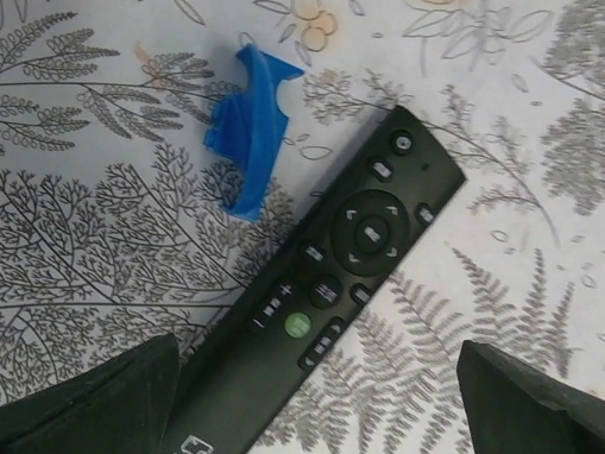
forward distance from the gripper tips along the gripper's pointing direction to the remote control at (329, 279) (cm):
3
